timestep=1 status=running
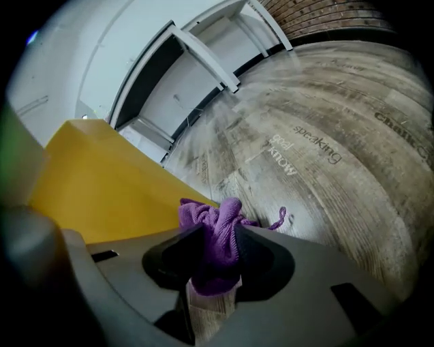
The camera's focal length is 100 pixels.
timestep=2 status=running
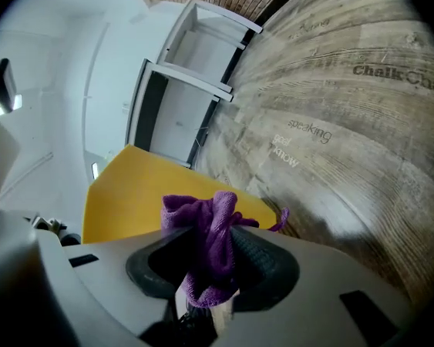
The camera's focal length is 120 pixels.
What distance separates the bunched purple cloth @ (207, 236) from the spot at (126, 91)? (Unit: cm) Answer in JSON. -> {"answer_cm": 199.8}
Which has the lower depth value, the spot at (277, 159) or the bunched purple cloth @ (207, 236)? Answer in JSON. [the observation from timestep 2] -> {"answer": "bunched purple cloth @ (207, 236)"}
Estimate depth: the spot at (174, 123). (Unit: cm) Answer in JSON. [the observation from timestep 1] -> {"answer_cm": 148.2}
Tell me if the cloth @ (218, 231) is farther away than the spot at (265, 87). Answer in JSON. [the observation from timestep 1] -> {"answer": false}
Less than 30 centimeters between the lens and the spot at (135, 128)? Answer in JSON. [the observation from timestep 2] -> {"answer": false}
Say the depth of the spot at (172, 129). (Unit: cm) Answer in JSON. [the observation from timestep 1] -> {"answer_cm": 154.9}
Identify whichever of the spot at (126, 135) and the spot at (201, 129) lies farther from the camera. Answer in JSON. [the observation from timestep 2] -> {"answer": "spot at (201, 129)"}
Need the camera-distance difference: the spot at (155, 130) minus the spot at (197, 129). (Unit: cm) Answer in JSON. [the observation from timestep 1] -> {"answer_cm": 59.2}
